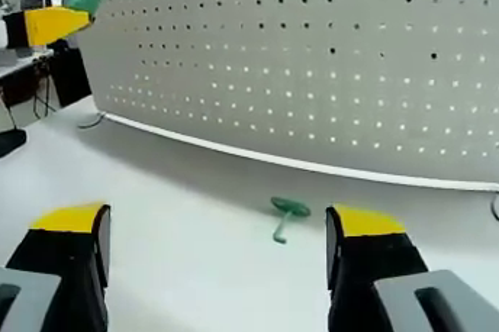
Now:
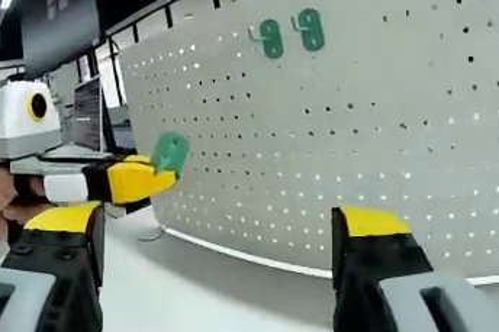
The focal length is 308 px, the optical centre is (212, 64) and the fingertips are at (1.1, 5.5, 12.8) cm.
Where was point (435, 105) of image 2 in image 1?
out of view
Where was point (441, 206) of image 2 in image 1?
[371, 90]
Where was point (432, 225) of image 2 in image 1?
[361, 109]
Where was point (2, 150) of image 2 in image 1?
out of view
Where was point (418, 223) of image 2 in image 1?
[346, 106]
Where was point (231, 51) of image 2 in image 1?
out of view
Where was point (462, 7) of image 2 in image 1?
out of view
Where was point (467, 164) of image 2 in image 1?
[399, 49]
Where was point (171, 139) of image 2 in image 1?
out of view
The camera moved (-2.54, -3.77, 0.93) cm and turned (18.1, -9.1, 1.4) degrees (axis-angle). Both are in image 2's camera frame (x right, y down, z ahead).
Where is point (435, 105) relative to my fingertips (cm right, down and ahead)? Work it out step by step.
In image 1: out of view, so can't triangulate
Estimated depth ~ 22.6 cm
Right of the camera ~ 20.5 cm
Down from the camera ~ 3.7 cm
Offset = (right, down, depth) - fingertips = (20.5, 3.7, 22.6) - (1.1, 5.5, 12.8) = (19.4, -1.8, 9.8) cm
Between the fingers? no
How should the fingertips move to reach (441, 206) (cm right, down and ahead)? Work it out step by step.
In image 1: (371, 90)
Lens distortion: too large to triangulate
Estimated depth ~ 21.8 cm
Right of the camera ~ 22.8 cm
Down from the camera ~ 14.1 cm
Offset = (right, down, depth) - fingertips = (22.8, 14.1, 21.8) - (1.1, 5.5, 12.8) = (21.7, 8.6, 9.0) cm
Between the fingers? no
